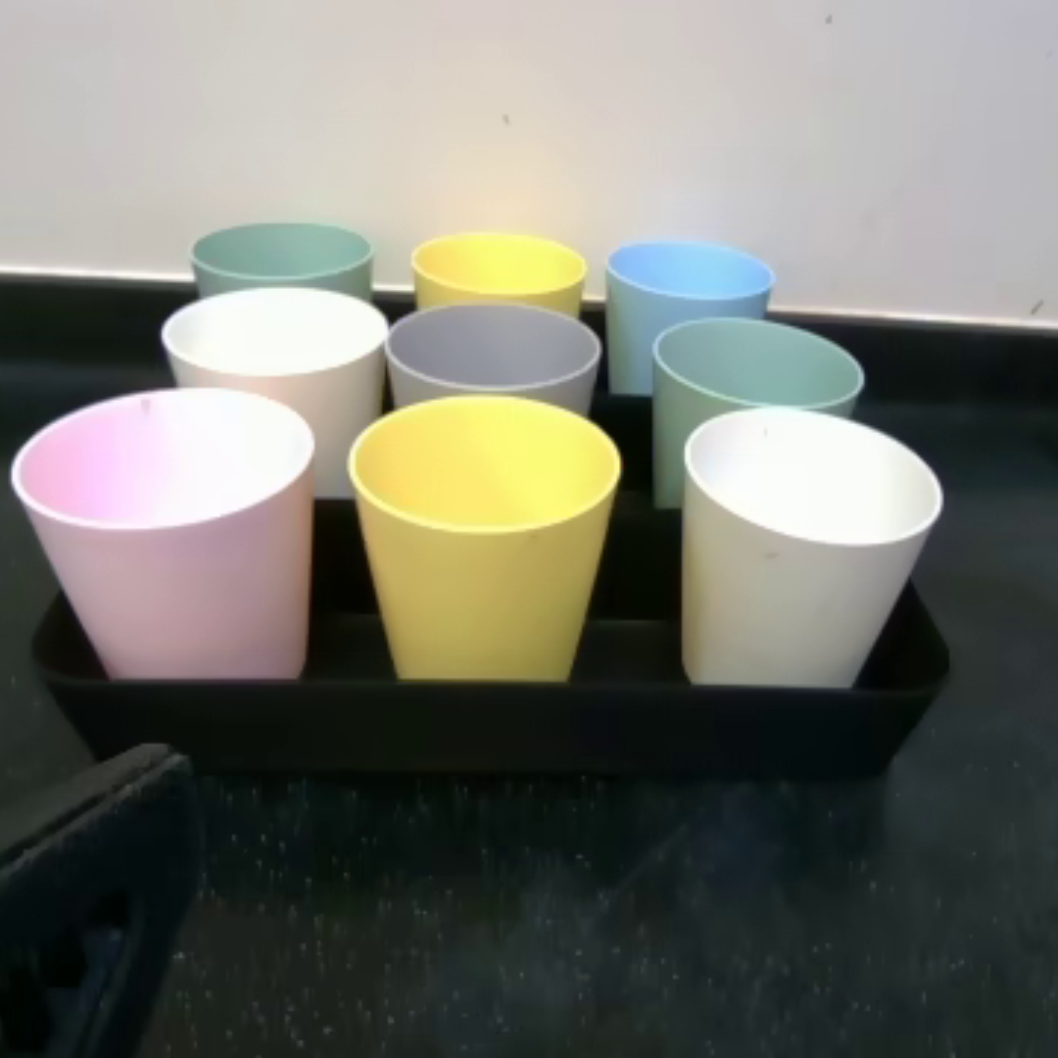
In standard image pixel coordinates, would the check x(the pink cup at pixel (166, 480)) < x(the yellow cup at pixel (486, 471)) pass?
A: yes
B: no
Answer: A: yes
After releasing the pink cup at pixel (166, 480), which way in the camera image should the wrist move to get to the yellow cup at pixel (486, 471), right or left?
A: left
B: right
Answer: B: right
